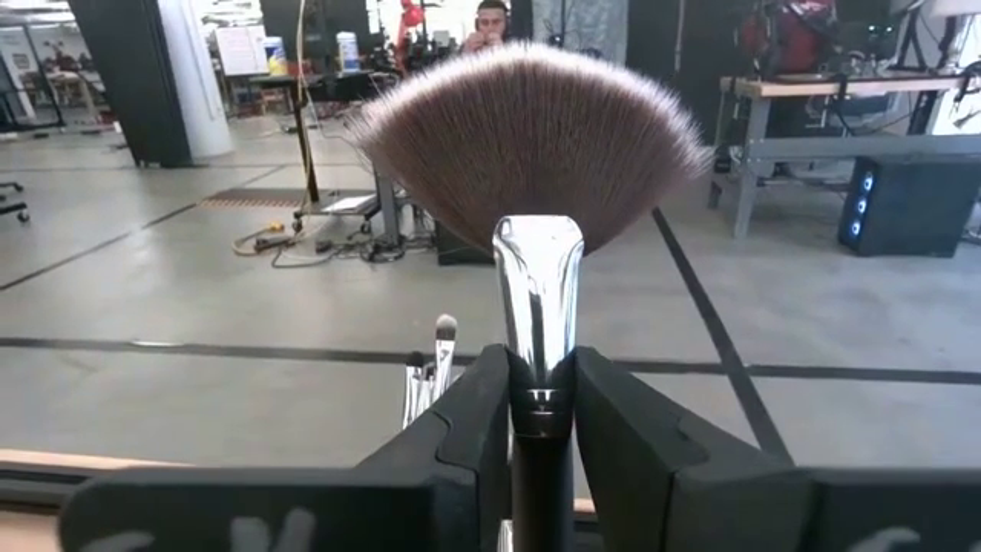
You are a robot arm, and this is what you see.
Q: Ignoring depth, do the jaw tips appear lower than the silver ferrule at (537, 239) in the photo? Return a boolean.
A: True.
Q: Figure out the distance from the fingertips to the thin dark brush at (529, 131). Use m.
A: Close to 0.050 meters.
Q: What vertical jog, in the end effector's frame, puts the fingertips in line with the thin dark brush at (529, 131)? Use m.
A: Go 0.048 meters up.
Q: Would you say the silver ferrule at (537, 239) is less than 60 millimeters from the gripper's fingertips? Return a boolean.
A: true
